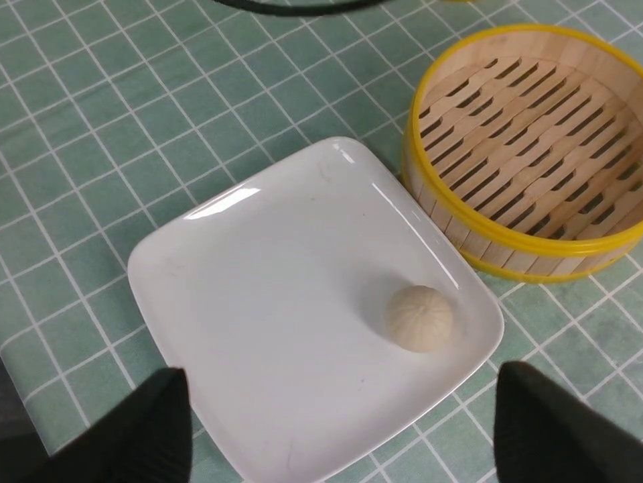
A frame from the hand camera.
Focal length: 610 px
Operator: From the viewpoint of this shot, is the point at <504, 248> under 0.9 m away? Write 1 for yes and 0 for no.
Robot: 1
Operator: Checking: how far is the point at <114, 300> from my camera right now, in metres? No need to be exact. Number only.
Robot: 0.51
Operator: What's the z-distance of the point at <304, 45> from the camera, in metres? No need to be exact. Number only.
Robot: 0.65
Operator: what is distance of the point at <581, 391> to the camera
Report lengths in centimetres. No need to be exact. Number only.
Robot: 48
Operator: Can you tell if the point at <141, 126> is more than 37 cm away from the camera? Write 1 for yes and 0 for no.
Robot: 1
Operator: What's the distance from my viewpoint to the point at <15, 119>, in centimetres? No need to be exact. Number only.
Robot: 59
